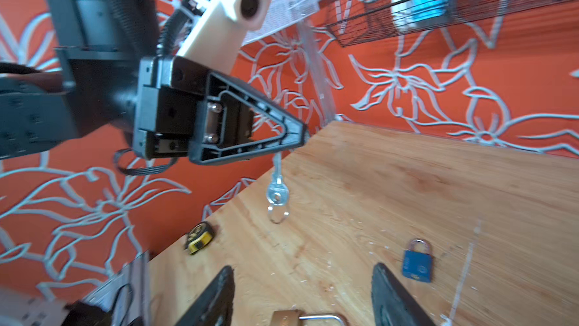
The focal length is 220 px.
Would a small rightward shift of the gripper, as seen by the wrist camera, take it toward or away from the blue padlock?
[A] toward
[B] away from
A
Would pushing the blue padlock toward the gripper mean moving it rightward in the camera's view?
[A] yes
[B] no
B
